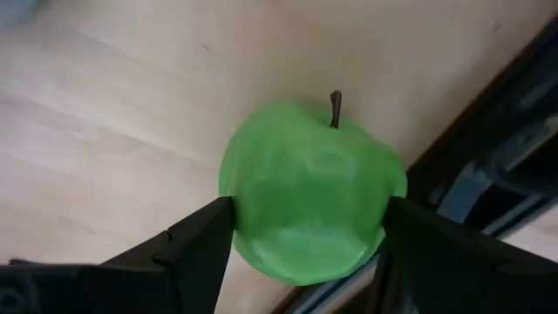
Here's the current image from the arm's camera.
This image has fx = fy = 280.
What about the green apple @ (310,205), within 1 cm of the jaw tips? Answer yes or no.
No
